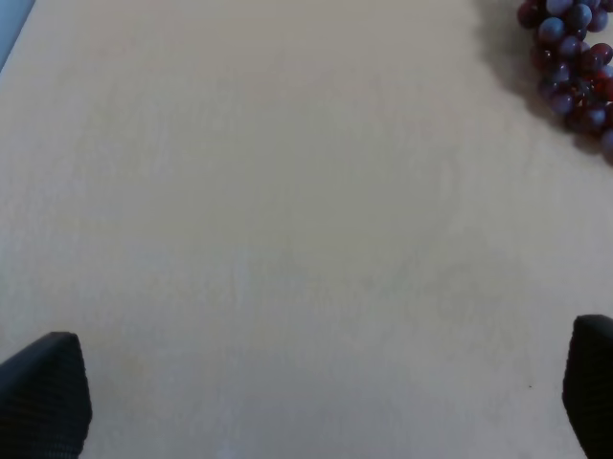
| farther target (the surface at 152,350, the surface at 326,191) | The surface at 326,191 |
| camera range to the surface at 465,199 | 42.2 cm |
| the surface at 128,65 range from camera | 46.7 cm |
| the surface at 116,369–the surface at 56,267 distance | 8.2 cm |
